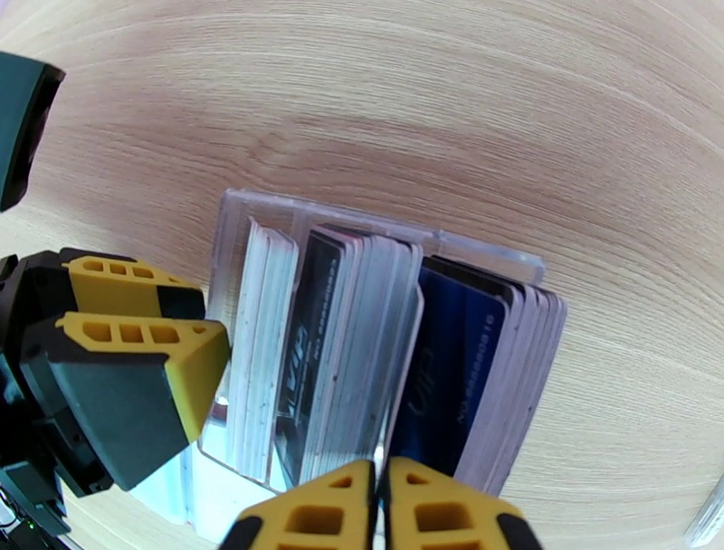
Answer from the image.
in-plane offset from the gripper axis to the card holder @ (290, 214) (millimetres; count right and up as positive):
-38, 39
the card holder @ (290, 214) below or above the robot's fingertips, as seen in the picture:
above
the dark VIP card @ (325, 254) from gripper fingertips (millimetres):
60
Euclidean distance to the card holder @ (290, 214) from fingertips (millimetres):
110
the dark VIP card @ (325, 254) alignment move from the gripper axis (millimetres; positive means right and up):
-15, 45
